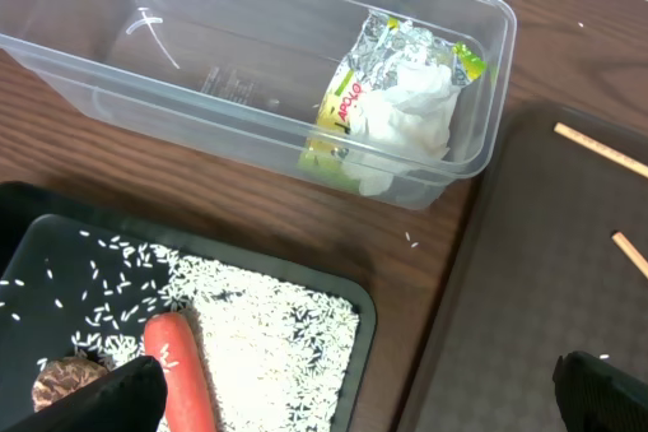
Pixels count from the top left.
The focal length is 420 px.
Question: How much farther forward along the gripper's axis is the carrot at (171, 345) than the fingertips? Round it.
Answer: Approx. 5 in

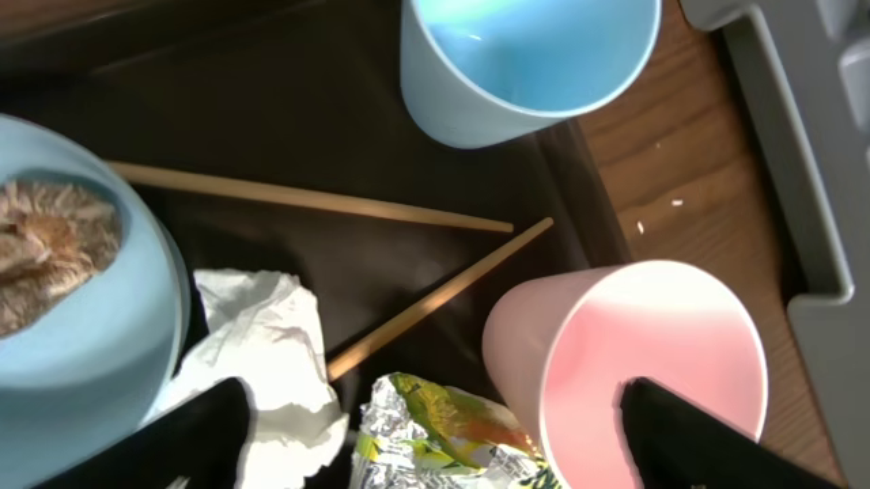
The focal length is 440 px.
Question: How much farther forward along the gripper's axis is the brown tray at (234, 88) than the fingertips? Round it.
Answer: Approx. 5 in

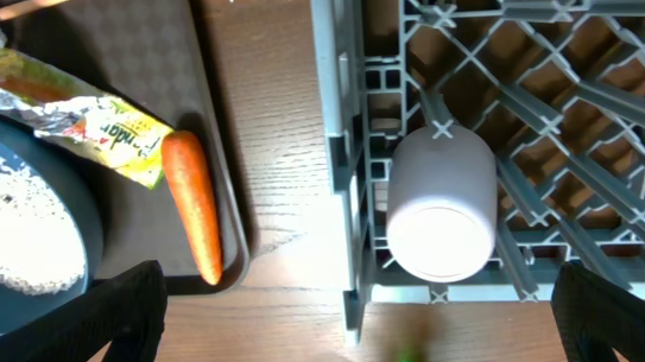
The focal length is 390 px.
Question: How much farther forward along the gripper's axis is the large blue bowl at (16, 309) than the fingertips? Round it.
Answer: Approx. 7 in

